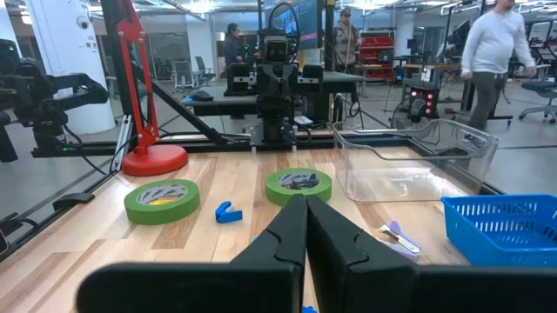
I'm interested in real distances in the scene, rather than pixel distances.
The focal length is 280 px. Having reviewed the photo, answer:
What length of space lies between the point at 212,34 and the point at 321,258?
16.477 ft

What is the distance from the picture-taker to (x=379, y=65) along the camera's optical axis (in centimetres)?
508.4

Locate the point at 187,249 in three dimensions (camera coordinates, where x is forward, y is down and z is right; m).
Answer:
(0.383, 0.123, -0.123)

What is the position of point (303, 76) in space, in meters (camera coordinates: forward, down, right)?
(0.578, -0.166, 0.051)

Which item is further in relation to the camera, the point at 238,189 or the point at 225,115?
the point at 225,115

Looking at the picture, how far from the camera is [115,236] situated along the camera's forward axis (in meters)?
0.413

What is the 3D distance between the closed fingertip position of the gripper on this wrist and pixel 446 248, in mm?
347

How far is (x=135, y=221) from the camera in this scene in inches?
17.52

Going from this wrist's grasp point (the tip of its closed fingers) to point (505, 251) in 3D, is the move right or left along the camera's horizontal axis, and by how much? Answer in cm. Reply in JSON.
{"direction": "right", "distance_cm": 21.5}

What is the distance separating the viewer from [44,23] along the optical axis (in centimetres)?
334.5

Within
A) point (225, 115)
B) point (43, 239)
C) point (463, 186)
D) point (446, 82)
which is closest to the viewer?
point (43, 239)

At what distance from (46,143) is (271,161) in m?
0.602

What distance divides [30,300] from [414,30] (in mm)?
5516

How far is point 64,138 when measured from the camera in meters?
0.775

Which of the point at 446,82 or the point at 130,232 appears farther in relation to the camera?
the point at 446,82

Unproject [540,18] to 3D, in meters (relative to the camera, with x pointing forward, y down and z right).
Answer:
(4.141, -2.057, 3.861)

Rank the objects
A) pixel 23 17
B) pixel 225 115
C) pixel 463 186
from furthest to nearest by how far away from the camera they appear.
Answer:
pixel 23 17 > pixel 225 115 > pixel 463 186

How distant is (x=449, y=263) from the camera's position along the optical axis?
0.343 m

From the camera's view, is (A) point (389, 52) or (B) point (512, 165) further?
(A) point (389, 52)

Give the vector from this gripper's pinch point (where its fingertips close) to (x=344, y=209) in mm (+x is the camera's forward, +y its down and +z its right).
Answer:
(360, 66, 98)

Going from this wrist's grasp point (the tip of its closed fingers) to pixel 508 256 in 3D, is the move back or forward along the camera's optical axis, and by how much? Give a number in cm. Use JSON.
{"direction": "forward", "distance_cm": 17.1}

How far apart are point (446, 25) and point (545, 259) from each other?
16.302ft

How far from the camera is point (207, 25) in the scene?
4.581m

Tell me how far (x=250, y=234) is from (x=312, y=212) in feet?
1.121

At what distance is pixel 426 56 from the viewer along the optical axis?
15.048ft

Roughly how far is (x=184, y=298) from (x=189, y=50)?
519.1cm

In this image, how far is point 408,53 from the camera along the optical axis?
15.816 feet
